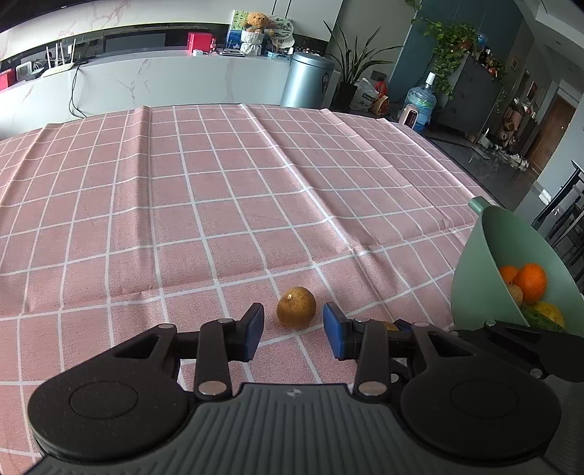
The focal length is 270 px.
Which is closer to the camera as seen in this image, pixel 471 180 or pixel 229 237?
pixel 229 237

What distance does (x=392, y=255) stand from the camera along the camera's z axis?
24.6cm

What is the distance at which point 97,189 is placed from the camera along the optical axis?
8.28 inches

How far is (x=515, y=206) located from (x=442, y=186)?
88.12 inches

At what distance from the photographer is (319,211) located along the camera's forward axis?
0.857 ft

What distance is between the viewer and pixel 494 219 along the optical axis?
22.3cm

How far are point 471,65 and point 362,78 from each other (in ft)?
4.163

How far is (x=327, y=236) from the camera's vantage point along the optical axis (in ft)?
0.793

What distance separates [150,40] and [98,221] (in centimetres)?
168.4

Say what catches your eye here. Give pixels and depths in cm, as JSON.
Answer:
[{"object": "green bowl", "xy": [485, 252], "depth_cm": 15.3}]

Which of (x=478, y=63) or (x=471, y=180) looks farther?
(x=478, y=63)

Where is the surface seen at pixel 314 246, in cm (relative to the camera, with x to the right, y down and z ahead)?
(1.8, 0.2, 22.8)

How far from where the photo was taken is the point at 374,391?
58mm

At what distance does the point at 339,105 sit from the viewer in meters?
1.836

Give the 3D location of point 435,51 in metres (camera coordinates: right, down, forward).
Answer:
(1.381, -1.870, 1.878)

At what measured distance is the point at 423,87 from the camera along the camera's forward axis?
1934mm

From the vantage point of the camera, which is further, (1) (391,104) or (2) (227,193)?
(1) (391,104)
